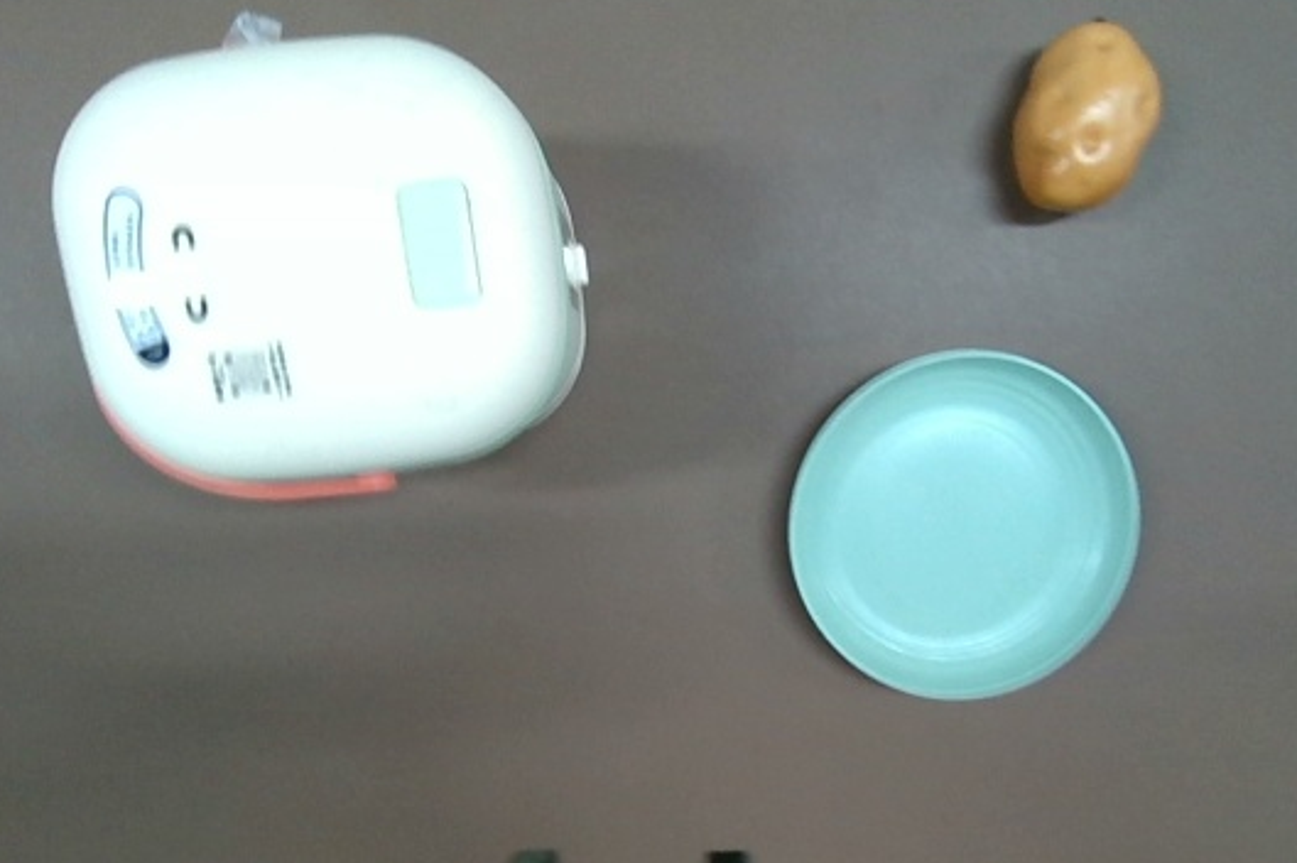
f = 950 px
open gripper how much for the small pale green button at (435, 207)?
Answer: 1.0 inches.
